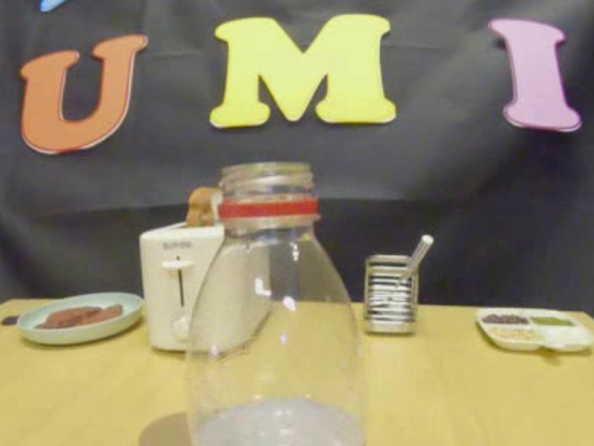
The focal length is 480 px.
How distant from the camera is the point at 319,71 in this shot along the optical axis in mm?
890

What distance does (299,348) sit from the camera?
13.7 cm

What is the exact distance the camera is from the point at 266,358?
0.444 ft

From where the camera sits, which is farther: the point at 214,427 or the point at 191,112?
the point at 191,112

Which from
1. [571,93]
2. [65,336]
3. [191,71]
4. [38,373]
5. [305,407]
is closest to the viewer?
[305,407]

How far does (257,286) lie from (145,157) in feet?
2.814

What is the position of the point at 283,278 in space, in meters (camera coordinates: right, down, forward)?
(-0.004, 0.019, 0.145)

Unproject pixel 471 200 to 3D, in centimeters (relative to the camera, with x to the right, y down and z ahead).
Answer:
(30.9, -6.1, 83.5)

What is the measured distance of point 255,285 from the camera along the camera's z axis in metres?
0.144

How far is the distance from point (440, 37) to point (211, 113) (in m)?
0.469

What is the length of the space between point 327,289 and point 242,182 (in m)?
0.047

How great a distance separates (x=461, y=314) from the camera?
68.6cm

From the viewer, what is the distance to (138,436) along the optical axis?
13.36 inches

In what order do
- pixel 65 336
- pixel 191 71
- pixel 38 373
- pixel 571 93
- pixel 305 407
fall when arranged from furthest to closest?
pixel 191 71
pixel 571 93
pixel 65 336
pixel 38 373
pixel 305 407

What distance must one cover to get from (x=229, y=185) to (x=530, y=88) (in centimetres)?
85.7

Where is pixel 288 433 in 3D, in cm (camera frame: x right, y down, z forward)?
(-0.3, 7.1, 13.0)

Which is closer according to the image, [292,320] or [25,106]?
[292,320]

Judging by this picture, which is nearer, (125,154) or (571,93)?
(571,93)

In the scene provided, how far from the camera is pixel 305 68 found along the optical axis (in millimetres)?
895

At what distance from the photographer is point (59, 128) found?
976 mm

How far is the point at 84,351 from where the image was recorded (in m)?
0.554

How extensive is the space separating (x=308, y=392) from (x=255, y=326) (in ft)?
0.091

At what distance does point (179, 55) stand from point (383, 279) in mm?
685
